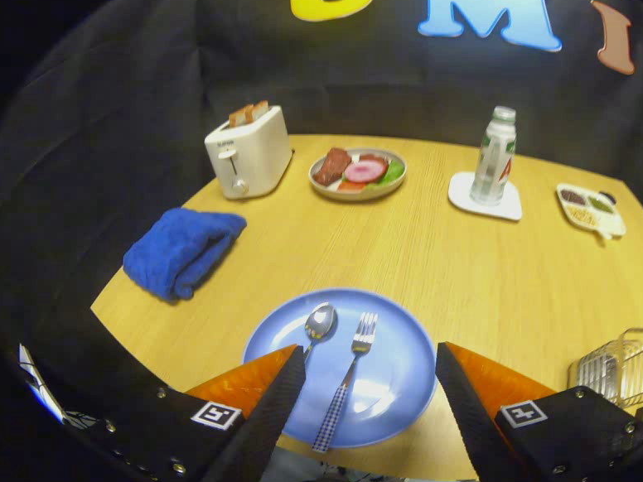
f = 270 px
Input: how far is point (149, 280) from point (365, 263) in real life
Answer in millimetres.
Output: 344
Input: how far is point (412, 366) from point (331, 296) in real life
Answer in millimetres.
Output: 130
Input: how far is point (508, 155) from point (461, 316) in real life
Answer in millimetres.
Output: 297
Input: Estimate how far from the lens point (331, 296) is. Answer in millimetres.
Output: 316
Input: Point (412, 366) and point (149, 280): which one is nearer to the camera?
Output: point (412, 366)
